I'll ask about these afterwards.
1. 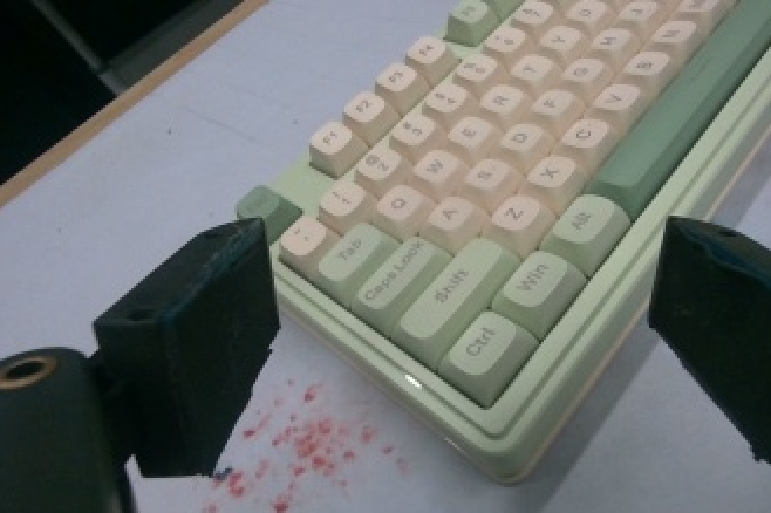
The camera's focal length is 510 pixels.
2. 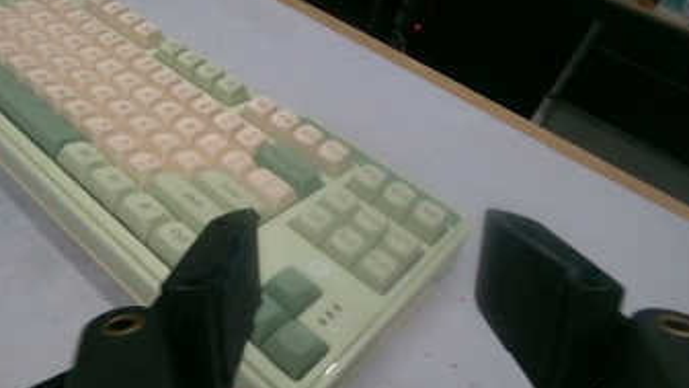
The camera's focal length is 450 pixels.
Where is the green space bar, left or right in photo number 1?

right

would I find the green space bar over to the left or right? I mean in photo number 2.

left

